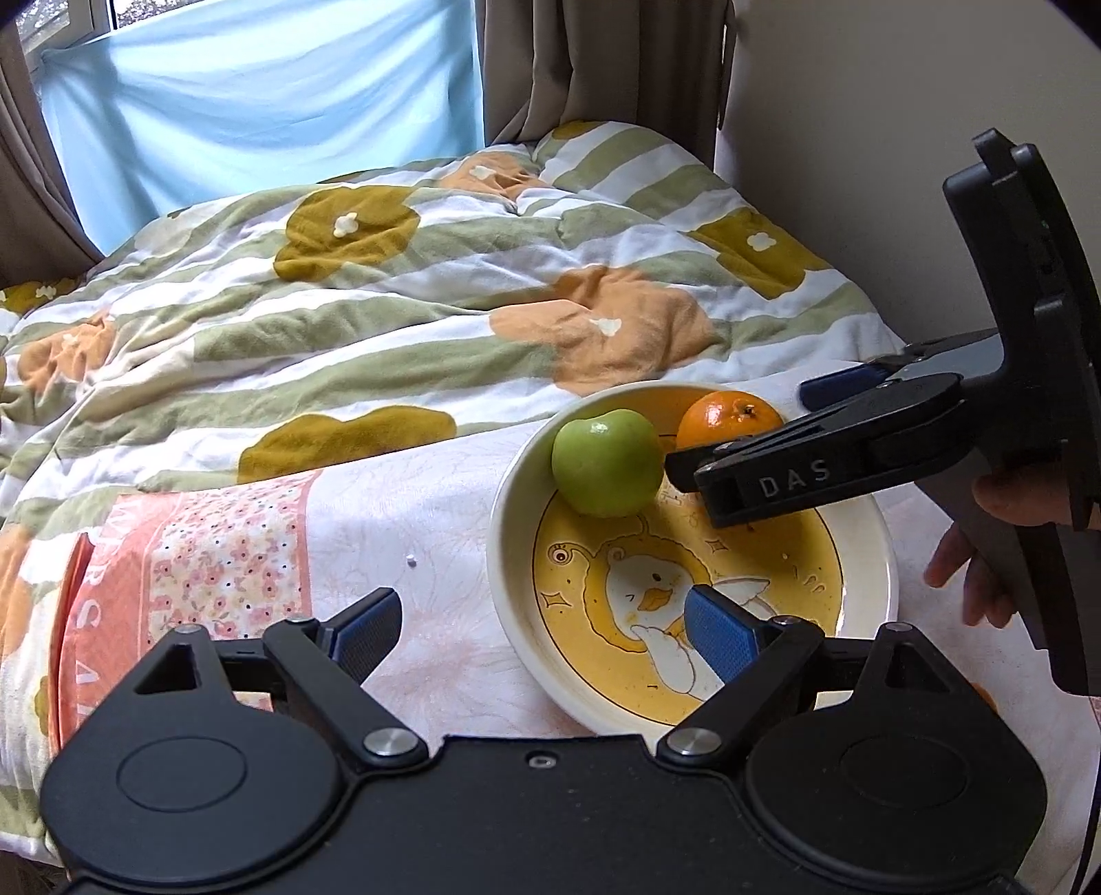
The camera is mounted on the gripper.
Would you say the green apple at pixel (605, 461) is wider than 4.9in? No.
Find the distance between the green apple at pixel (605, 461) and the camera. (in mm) About 231mm from the camera.
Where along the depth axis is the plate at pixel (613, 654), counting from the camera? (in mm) That's 219mm.
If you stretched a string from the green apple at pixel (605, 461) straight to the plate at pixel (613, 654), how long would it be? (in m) Best guess: 0.087m.
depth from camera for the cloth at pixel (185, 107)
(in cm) The camera is 79.6cm from the cloth at pixel (185, 107).
